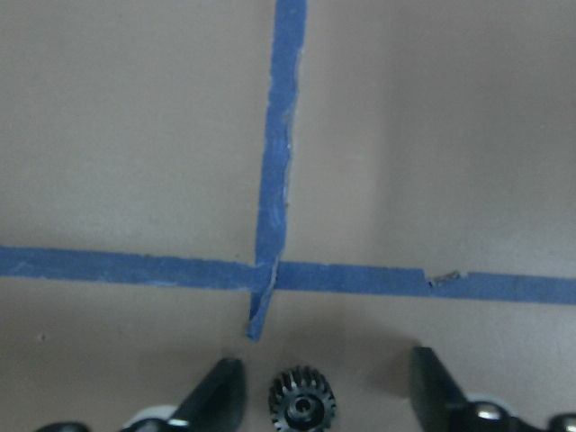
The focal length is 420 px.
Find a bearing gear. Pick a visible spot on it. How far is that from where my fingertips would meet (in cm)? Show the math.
Where the fingertips would meet: pixel (322, 367), depth ≈ 16.0 cm
Bearing gear: pixel (302, 404), depth ≈ 14.2 cm
Ahead = object depth − fingertip depth = 14.2 − 16.0 = -1.8 cm
Right of the fingertips ≈ -0.8 cm
Down from the fingertips ≈ 0.6 cm
Distance = √(ahead² + right² + down²) = √((-1.8)² + (-0.8)² + 0.6²) = 2.1 cm
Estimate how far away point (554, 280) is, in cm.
15.4
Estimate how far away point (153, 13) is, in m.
0.129
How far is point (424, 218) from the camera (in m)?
0.146
